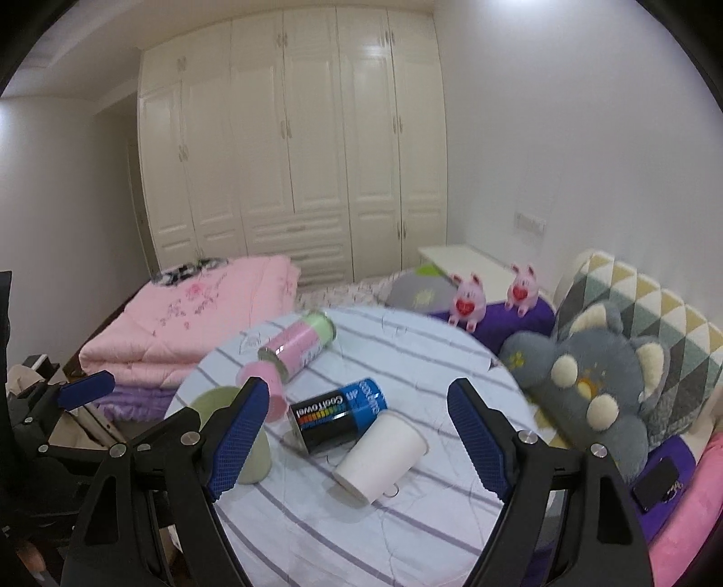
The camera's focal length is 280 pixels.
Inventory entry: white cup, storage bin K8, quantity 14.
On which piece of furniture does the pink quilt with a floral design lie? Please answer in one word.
Bed
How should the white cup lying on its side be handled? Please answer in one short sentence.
Grip it gently so that its sides are not crushed.
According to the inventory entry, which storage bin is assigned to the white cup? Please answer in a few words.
Storage bin K8
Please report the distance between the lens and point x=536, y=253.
1.161 m
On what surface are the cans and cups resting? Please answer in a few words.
A round table with a white, striped top
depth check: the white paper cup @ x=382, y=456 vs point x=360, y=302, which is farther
point x=360, y=302
